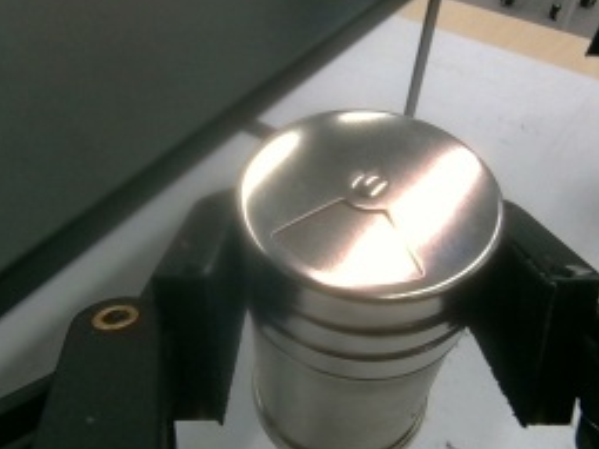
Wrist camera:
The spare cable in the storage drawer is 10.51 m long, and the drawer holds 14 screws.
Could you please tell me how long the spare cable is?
10.51 m

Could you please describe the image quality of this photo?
Slightly blurry and grainy, with bright glare

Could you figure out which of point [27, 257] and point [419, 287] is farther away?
point [27, 257]

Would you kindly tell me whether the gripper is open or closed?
The gripper is partly open, with its jaws on either side of a metal canister.

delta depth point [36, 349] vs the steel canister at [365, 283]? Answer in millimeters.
~206 mm

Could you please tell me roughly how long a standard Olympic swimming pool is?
A standard Olympic swimming pool is 50 metres long.

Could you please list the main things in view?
Metal canister, black gripper jaws, dark panel, thin rod, white surface

